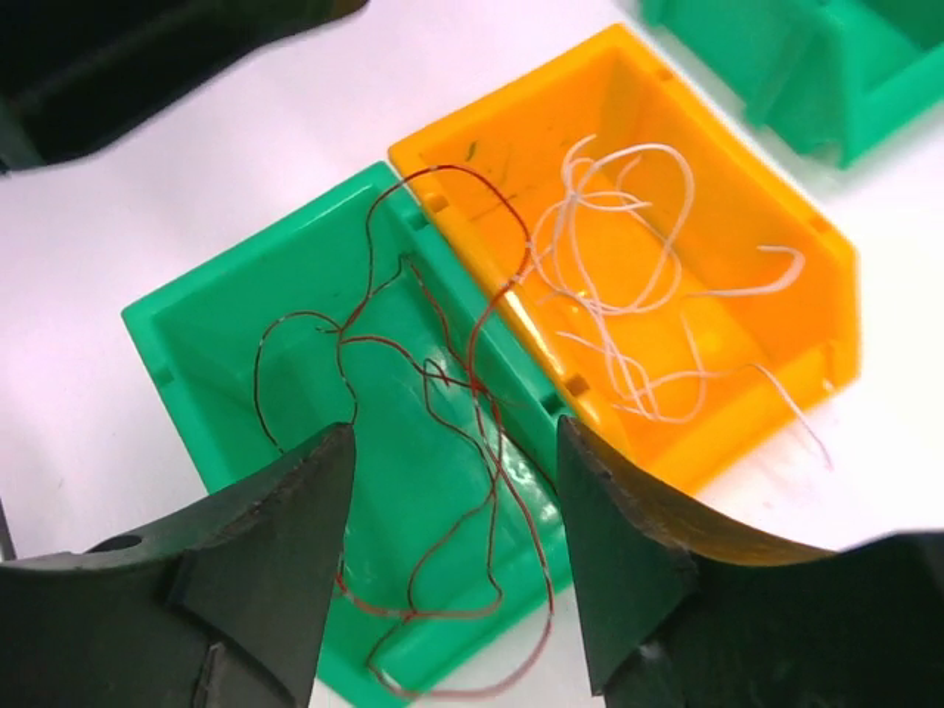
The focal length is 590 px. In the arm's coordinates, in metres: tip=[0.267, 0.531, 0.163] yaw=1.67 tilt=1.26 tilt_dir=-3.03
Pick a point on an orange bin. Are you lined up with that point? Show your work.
Orange bin: at (782, 221)
Going straight down, the gripper lands at: (480, 503)
Offset right in the image ≈ 0.119 m
Offset up in the image ≈ 0.090 m
Image right, in the arm's axes = (cos(yaw), sin(yaw)) = (cos(1.67), sin(1.67)) = (-0.099, 0.995)
Image up, in the arm's axes = (-sin(yaw), cos(yaw)) = (-0.995, -0.099)
Move = offset right * image right + offset up * image up = 0.119 * (-0.099, 0.995) + 0.090 * (-0.995, -0.099) = (-0.101, 0.109) m
New position = tip + move = (0.267, 0.531) + (-0.101, 0.109) = (0.166, 0.640) m
Distance to move = sqrt((-0.101)^2 + 0.109^2) = 0.149 m
Lined up (within 0.02 m)? 0.149 >= 0.02, so no
